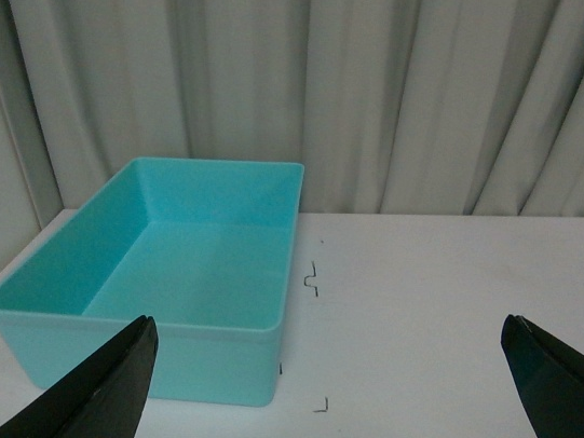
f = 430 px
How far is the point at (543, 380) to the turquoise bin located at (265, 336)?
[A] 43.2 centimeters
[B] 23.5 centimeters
B
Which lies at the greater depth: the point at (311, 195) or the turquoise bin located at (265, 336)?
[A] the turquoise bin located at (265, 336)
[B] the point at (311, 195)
B
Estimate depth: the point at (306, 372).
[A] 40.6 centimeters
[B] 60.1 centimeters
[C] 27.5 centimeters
A
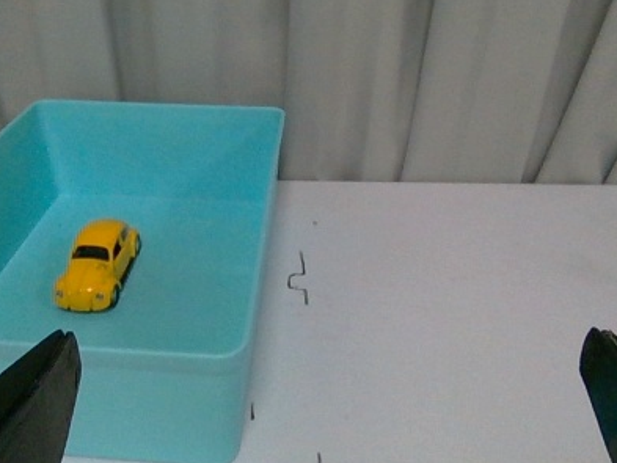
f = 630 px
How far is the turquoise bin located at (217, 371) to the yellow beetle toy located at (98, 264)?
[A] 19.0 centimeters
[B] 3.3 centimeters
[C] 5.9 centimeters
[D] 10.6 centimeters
A
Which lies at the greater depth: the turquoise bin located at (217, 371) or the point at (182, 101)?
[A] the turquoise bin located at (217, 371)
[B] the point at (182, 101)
B
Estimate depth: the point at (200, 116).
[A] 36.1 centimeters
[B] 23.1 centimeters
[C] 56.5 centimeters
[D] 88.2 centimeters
C
